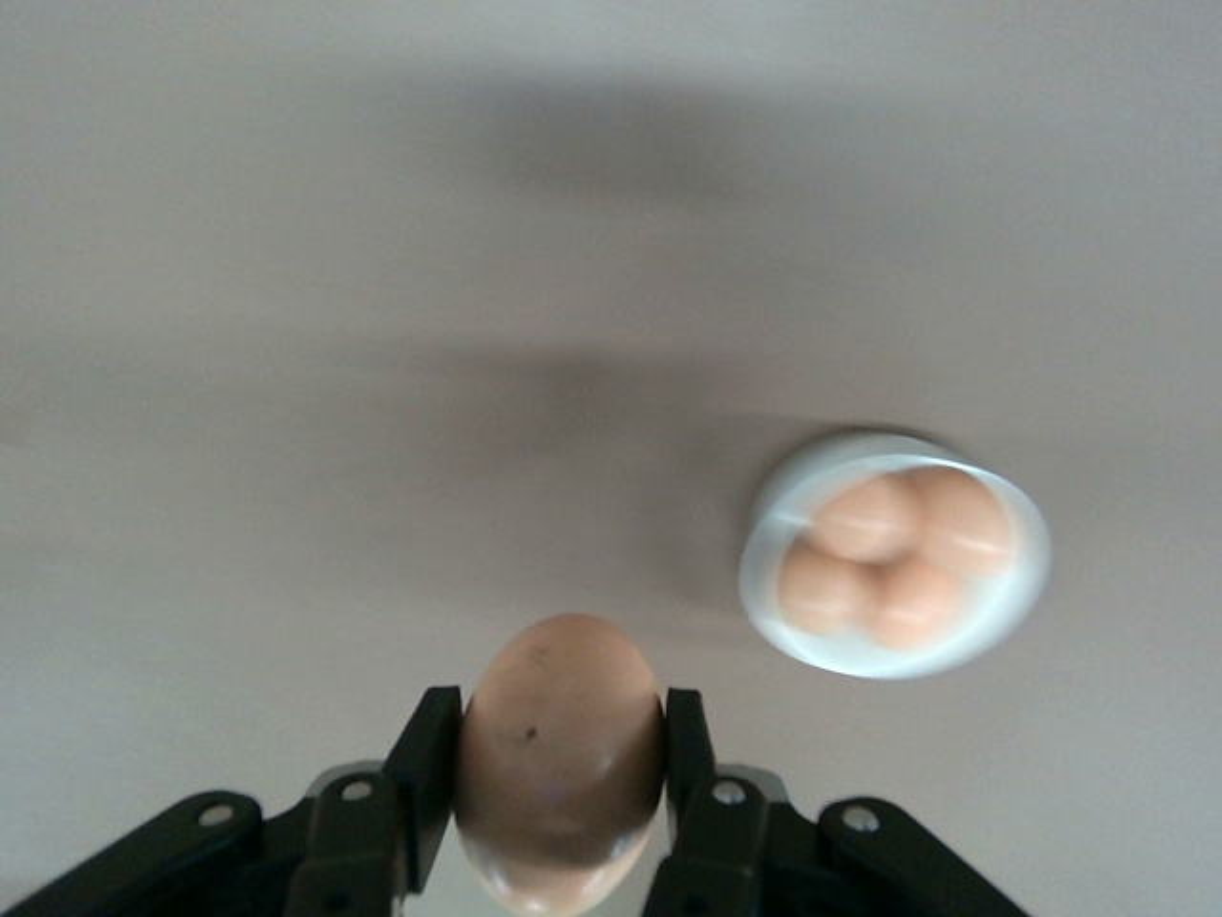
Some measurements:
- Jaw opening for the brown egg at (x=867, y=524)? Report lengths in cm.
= 4
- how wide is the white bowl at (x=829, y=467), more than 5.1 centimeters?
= Yep.
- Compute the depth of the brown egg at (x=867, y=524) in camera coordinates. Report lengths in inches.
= 12
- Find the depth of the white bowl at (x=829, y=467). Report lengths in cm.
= 32
